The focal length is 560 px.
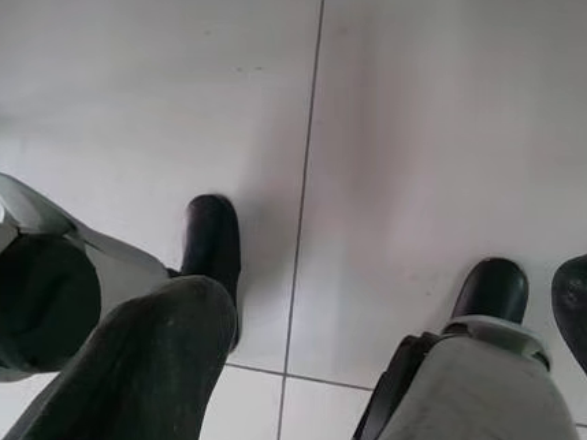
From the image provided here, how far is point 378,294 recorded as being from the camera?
1.989 ft

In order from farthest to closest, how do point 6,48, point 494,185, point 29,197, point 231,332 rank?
1. point 6,48
2. point 494,185
3. point 29,197
4. point 231,332

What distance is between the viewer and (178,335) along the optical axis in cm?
8.2

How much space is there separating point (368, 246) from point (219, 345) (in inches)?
20.38

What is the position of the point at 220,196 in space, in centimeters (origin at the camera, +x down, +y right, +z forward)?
(-2.8, -8.5, 66.9)

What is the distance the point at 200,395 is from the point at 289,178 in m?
0.557

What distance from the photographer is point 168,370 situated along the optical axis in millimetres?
78

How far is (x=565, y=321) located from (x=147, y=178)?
653 millimetres

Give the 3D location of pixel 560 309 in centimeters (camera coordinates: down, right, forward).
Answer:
(1.7, 4.9, 9.7)

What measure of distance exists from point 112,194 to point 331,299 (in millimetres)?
311

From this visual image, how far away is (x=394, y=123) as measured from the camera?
600mm

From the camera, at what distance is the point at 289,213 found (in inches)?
25.26

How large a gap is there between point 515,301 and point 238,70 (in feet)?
1.334

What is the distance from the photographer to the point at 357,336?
614 mm

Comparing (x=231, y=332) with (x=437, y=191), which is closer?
(x=231, y=332)

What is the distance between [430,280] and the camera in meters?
0.587

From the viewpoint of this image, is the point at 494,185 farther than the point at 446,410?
Yes

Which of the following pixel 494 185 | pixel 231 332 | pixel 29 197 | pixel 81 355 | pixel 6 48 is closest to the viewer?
pixel 81 355

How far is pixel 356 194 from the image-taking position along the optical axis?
2.014 ft

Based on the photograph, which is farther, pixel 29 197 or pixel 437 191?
pixel 437 191

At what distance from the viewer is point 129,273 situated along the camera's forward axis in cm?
41.9

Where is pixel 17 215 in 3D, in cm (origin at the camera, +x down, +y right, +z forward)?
(-0.3, -16.7, 35.2)

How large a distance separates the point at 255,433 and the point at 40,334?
1.299 ft
